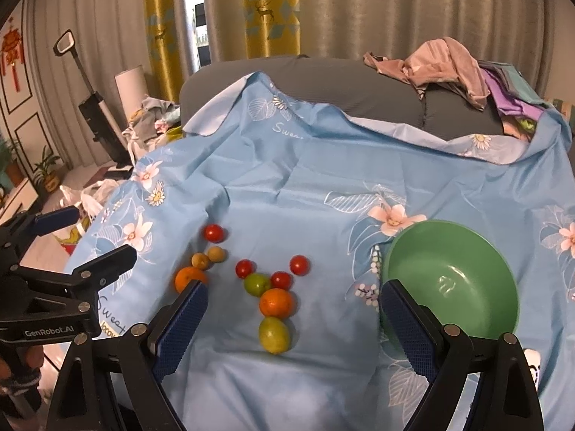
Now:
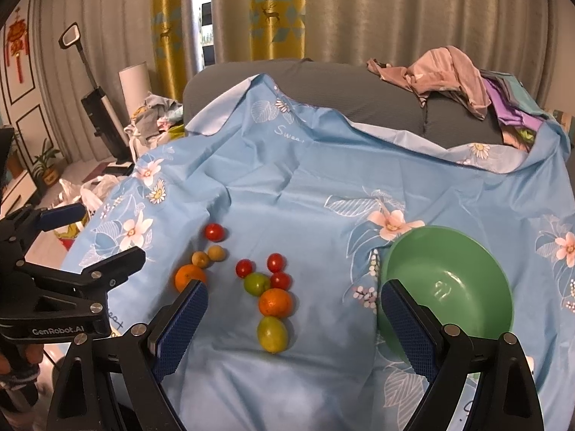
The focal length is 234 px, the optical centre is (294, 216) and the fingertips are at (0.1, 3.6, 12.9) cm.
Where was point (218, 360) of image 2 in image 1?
[220, 362]
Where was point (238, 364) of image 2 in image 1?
[240, 366]
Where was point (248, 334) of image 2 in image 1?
[250, 335]
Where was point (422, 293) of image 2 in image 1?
[426, 288]
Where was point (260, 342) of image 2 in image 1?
[261, 343]
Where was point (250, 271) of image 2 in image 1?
[250, 271]
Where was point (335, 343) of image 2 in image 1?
[338, 341]
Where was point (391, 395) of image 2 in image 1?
[396, 394]
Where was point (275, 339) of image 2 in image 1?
[277, 339]
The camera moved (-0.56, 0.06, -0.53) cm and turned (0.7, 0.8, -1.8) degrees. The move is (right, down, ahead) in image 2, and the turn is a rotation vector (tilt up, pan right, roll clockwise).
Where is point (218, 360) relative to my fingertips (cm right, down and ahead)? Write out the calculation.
Same point in image 1: (220, 362)
Lens distortion: too large to triangulate
Depth by eye ≈ 22.0 cm
Right of the camera ≈ -8.8 cm
Down from the camera ≈ 16.5 cm
From the fingertips = (right, down, depth) − fingertips = (-8.8, 16.5, 22.0) − (0.1, 3.6, 12.9) = (-8.9, 12.9, 9.1) cm
Would closing now pinch that exact spot? no
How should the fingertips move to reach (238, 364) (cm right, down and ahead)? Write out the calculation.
Same point in image 1: (240, 366)
Lens distortion: too large to triangulate
Depth by eye ≈ 21.9 cm
Right of the camera ≈ -6.3 cm
Down from the camera ≈ 16.6 cm
From the fingertips = (right, down, depth) − fingertips = (-6.3, 16.6, 21.9) − (0.1, 3.6, 12.9) = (-6.4, 13.0, 9.0) cm
Would closing now pinch that exact spot? no
